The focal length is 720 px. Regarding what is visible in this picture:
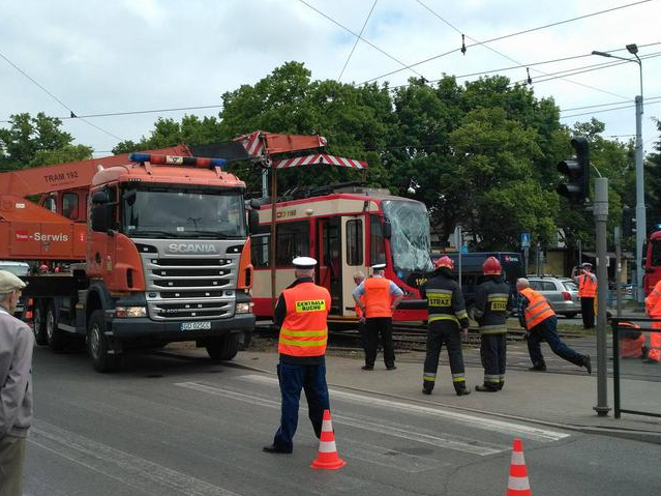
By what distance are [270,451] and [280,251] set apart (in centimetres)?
1191

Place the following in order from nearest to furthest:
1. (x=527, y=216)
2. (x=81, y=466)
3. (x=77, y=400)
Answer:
(x=81, y=466)
(x=77, y=400)
(x=527, y=216)

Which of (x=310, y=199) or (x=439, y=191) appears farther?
(x=439, y=191)

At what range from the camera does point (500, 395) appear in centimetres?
976

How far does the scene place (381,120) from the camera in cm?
4025

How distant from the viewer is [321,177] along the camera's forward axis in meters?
34.0

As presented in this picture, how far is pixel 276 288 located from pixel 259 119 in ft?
58.3

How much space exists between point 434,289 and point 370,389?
174cm

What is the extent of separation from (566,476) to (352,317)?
1033cm

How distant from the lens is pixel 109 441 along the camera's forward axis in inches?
283

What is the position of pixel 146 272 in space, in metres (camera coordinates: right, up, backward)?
(-2.90, -0.39, -11.30)

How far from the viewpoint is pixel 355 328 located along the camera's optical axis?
18.1 meters

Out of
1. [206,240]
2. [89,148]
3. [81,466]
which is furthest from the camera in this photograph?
[89,148]

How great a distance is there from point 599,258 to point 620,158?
57.6m

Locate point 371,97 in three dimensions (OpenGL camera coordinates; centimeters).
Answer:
(234, 849, -4070)

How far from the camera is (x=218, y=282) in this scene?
11.9 meters

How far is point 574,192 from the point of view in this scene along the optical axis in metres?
8.60

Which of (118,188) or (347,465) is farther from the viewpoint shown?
(118,188)

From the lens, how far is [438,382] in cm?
1090

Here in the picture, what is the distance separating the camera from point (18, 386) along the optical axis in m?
4.01

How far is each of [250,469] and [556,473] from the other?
8.54 feet

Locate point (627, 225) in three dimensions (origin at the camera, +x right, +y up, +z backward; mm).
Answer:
(8982, 688, -21732)

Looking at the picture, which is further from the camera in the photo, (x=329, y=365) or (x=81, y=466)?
(x=329, y=365)
